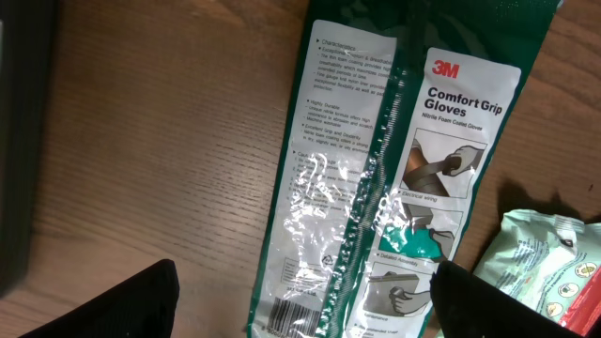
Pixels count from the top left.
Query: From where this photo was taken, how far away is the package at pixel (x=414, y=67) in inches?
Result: 7.0 inches
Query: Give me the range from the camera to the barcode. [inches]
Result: 9.0 inches
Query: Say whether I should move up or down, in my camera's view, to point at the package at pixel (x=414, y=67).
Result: up
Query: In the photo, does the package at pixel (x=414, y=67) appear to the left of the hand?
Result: no
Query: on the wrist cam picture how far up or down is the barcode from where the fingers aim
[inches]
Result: down by 5.2 inches
